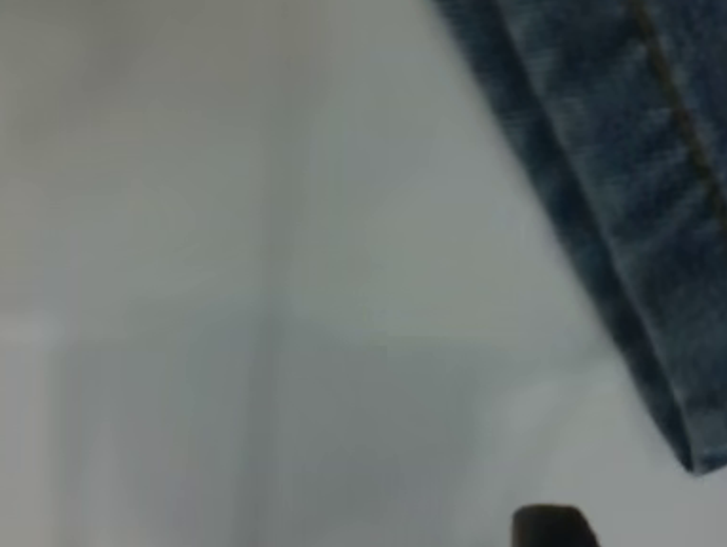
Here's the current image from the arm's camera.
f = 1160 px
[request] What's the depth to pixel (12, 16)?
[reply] 19.4 centimetres
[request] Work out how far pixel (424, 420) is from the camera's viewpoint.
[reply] 24.0 centimetres
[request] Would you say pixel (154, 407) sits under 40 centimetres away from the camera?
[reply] yes
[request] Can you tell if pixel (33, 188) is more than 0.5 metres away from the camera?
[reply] no
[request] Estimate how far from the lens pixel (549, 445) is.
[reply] 24.7 centimetres
